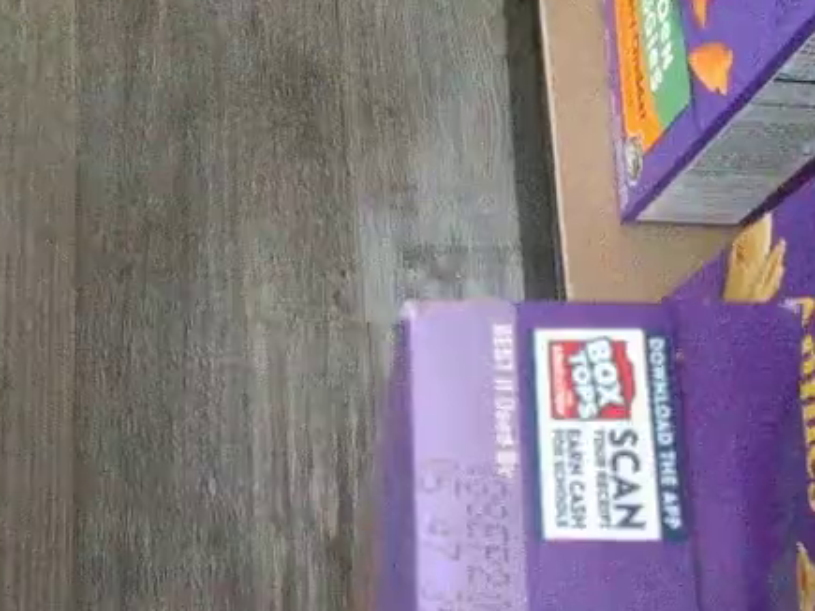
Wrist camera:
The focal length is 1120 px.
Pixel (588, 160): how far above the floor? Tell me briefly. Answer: Pixel (588, 160) is 0.070m above the floor.
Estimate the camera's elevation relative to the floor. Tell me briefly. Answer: The lens's height over the floor is 0.525m.
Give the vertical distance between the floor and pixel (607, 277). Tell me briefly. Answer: Measured up from the floor, pixel (607, 277) is at 0.069m.
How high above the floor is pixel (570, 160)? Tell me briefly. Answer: Pixel (570, 160) is 0.068m above the floor.
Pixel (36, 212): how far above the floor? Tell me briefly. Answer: Measured up from the floor, pixel (36, 212) is at 0.000m.
